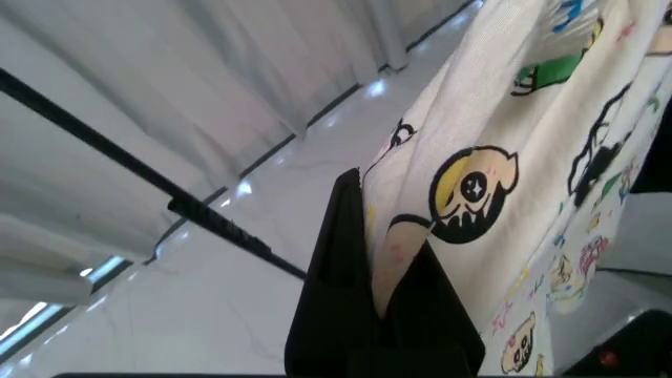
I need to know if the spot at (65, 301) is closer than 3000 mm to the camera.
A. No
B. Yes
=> B.
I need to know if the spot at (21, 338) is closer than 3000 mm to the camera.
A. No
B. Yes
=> B.
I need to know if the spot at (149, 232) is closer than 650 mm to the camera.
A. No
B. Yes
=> A.
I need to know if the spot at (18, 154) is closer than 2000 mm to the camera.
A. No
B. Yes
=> B.
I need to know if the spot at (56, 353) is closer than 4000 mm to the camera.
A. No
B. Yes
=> B.
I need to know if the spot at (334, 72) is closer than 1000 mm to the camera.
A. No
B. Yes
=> A.
